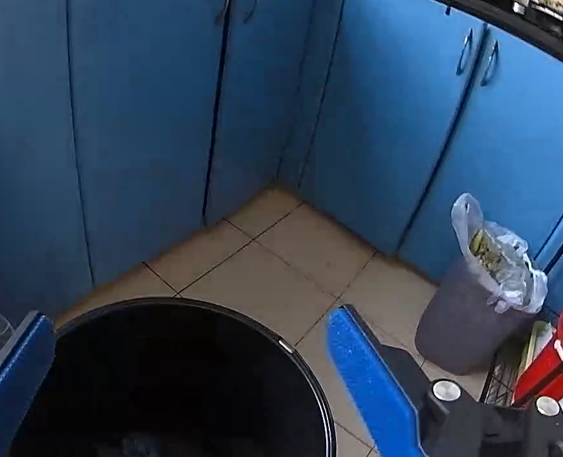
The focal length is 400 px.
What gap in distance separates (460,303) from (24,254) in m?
0.924

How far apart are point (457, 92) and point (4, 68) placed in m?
0.930

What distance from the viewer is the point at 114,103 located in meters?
0.618

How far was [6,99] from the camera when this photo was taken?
0.439m

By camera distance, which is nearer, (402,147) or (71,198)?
(71,198)

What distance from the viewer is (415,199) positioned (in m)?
1.073

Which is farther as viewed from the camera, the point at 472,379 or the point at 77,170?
the point at 472,379

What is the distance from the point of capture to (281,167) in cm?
131.3

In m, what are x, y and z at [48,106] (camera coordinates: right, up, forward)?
(-0.345, 0.186, 0.508)

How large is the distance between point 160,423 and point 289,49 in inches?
36.12

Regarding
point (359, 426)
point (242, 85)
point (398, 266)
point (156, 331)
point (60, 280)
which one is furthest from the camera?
point (398, 266)

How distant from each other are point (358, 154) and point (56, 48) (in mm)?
851

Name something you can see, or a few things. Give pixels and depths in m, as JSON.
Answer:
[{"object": "plastic liner", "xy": [514, 284], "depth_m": 0.786}, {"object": "black bin", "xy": [313, 399], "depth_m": 0.272}]

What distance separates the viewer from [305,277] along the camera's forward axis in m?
1.108

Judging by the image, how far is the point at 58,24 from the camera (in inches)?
17.53

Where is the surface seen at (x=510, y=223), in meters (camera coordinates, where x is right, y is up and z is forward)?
(0.612, 0.004, 0.931)

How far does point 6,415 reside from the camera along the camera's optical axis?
0.217 ft

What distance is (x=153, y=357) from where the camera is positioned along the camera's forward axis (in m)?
0.330
